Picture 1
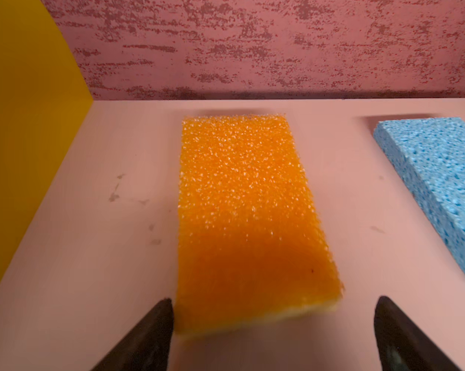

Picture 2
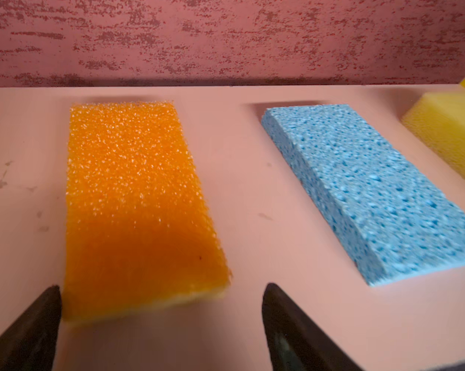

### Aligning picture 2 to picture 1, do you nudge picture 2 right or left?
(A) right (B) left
A

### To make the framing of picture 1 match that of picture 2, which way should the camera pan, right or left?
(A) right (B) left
A

